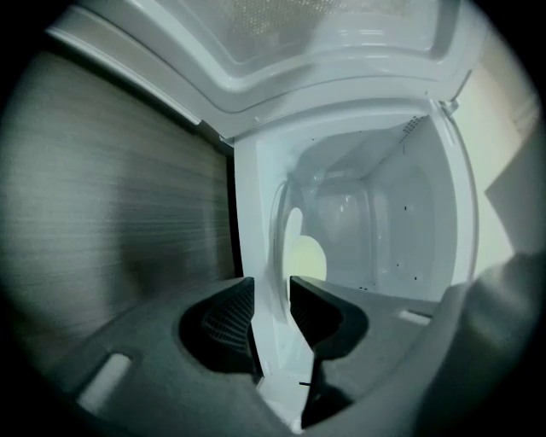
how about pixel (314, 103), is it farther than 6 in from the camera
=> Nope
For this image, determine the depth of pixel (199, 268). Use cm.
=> I'd say 9.9 cm.
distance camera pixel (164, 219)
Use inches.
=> Close to 3.0 in.
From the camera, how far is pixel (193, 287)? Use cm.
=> Maybe 9.0 cm.
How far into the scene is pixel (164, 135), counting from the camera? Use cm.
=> It's roughly 7.3 cm from the lens.
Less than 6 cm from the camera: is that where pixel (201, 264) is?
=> Nope
